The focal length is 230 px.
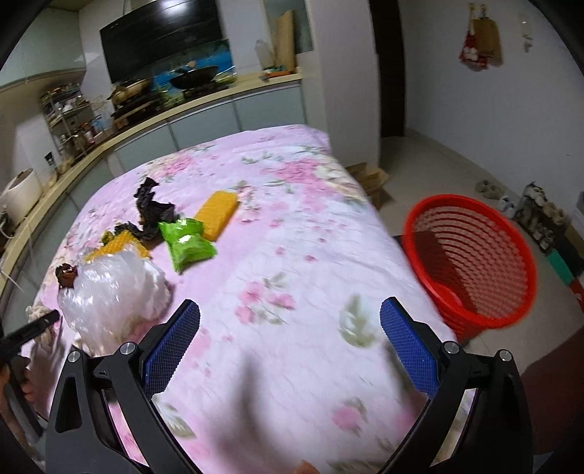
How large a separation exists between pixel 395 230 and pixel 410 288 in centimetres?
108.1

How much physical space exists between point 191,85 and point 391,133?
2.001 m

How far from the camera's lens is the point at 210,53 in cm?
112.2

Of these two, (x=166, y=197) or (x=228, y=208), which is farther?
(x=166, y=197)

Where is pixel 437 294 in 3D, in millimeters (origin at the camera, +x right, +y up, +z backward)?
(136, -51, -170)

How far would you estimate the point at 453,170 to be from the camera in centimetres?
148.9

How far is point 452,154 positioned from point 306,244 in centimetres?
221.2

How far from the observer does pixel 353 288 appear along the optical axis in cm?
17.7

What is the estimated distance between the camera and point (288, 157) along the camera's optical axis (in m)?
0.375

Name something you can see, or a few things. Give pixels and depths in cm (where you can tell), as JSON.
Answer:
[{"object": "yellow packet", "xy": [218, 213], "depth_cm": 26.5}, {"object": "shoe rack", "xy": [544, 219]}, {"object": "clear bag", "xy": [113, 292]}, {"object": "green packet", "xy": [188, 241], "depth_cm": 22.1}, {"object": "red basket", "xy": [471, 263], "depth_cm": 29.2}]

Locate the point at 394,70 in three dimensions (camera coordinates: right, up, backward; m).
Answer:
(1.034, 1.673, -1.564)

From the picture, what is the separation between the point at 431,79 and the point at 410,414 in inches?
94.34

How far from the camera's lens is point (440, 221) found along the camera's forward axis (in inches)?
11.34

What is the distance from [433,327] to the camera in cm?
14.1

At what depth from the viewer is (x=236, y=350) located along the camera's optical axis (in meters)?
0.155

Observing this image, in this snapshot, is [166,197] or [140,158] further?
[140,158]

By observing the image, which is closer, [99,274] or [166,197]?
[99,274]

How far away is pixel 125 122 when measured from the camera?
1.132 m
